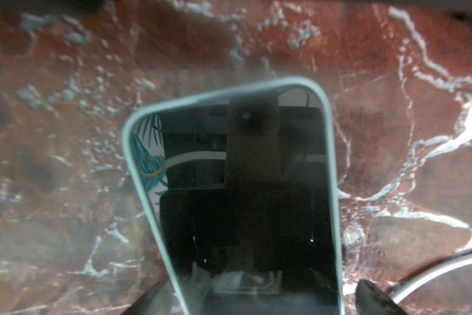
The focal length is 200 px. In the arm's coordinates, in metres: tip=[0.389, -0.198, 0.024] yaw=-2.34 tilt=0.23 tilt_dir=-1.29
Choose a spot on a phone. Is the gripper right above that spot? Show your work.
Phone: at (230, 153)
Where the gripper would land: (261, 280)
Gap right in the image ≈ -0.013 m
Gap up in the image ≈ 0.061 m
Image right, in the arm's axes = (cos(yaw), sin(yaw)) = (cos(-2.34), sin(-2.34)) = (-0.696, -0.718)
Image up, in the arm's axes = (-sin(yaw), cos(yaw)) = (0.718, -0.696)
Move = gap right × image right + gap up × image up = -0.013 × (-0.696, -0.718) + 0.061 × (0.718, -0.696) = (0.053, -0.033) m
Goal = tip + move = (0.389, -0.198) + (0.053, -0.033) = (0.442, -0.231) m
Length of the move = √(0.053² + (-0.033)²) = 0.062 m
Lined up (within 0.02 m)? 0.062 ≥ 0.02, so no
